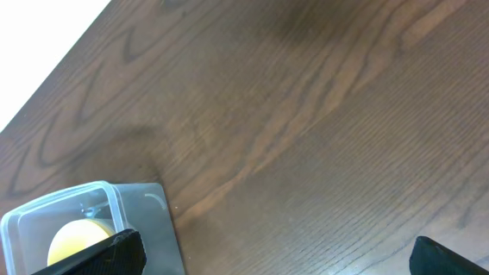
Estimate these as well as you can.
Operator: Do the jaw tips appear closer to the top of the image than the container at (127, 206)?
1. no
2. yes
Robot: 1. no
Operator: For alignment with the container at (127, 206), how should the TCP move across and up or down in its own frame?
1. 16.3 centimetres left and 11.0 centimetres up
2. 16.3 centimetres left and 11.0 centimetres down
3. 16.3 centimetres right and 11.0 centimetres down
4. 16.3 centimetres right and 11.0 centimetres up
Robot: 2. 16.3 centimetres left and 11.0 centimetres down
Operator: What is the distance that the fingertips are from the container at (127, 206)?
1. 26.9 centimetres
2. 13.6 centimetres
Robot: 1. 26.9 centimetres
